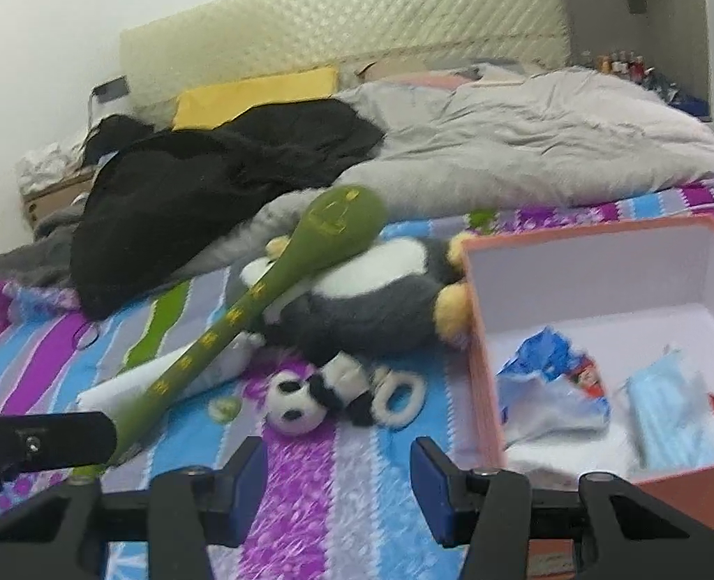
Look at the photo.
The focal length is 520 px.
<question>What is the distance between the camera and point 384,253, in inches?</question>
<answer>It's 22.9 in away.</answer>
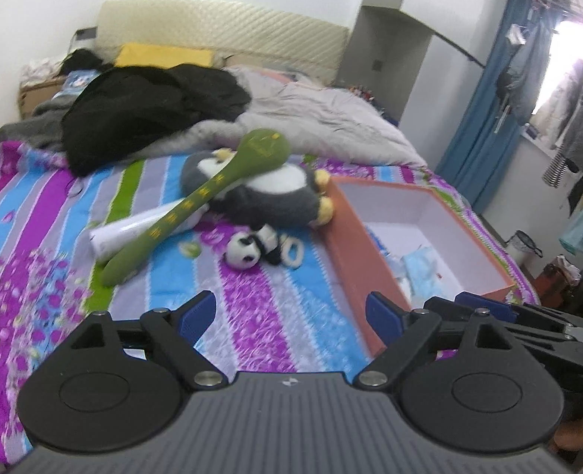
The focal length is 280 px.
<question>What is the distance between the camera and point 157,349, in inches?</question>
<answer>It's 2.9 in away.</answer>
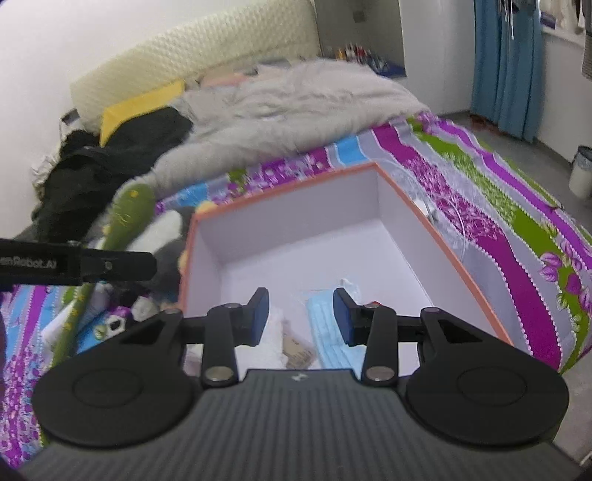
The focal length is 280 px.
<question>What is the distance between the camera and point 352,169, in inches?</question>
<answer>It's 16.8 in away.</answer>
